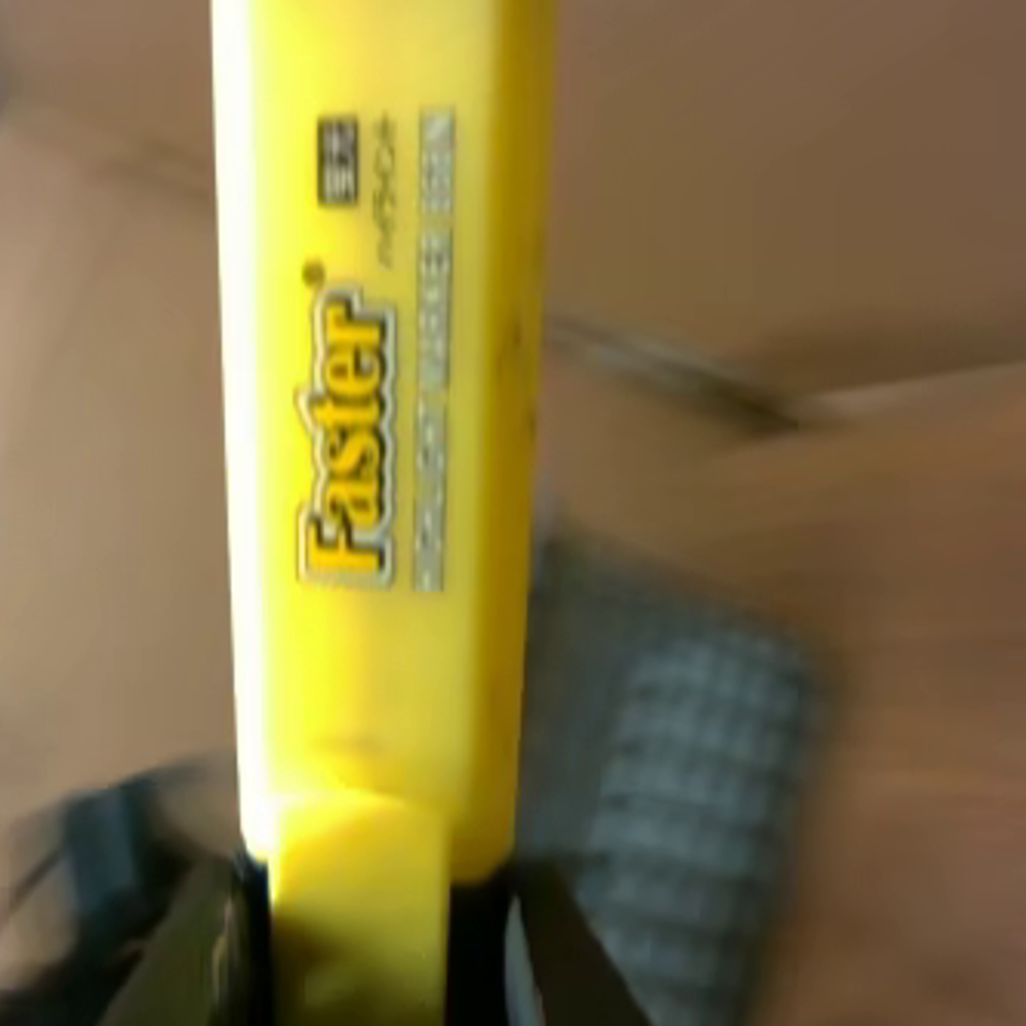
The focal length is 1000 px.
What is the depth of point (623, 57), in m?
0.62
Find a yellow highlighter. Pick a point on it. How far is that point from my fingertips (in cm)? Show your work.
Where the fingertips would meet: at (392, 918), depth ≈ 9.5 cm
Yellow highlighter: at (380, 93), depth ≈ 7.0 cm
Forward = object depth − fingertip depth = 7.0 − 9.5 = -2.5 cm
Right of the fingertips ≈ -0.1 cm
Down from the fingertips ≈ -6.7 cm
Total distance = √(forward² + right² + down²) = √((-2.5)² + (-0.1)² + (-6.7)²) = 7.2 cm
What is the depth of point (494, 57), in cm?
7.0
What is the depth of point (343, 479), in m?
0.08
